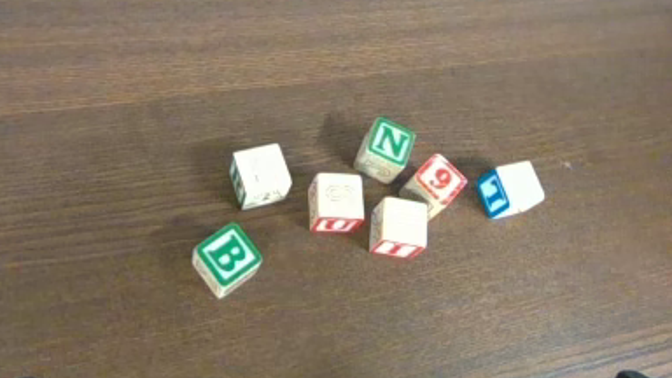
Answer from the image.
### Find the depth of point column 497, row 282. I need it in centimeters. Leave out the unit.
40.9

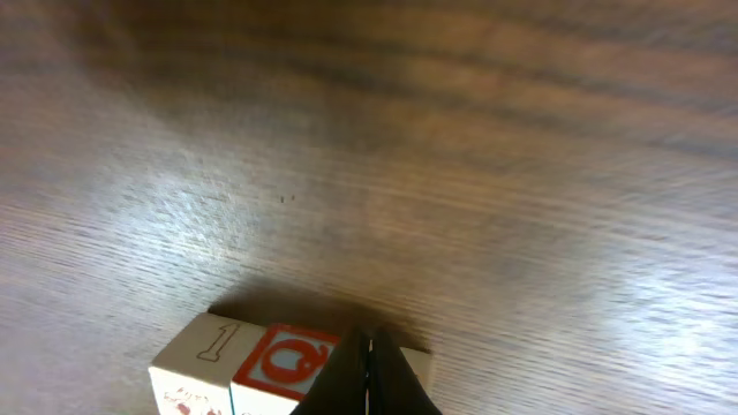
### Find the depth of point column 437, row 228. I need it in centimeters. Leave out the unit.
11.1

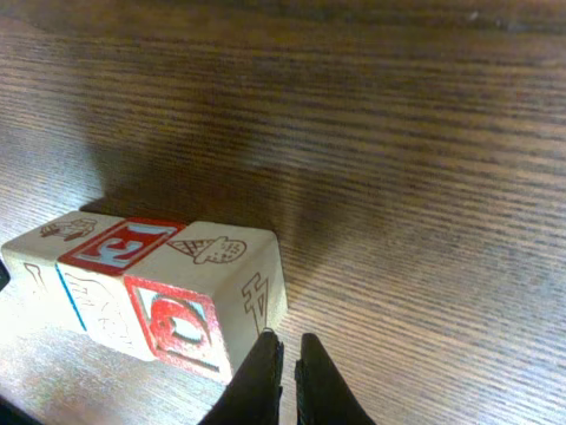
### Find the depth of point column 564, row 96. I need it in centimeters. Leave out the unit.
6.5

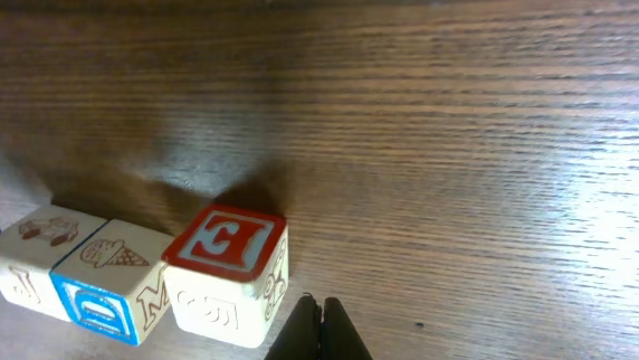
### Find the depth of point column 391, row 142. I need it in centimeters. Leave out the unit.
9.7

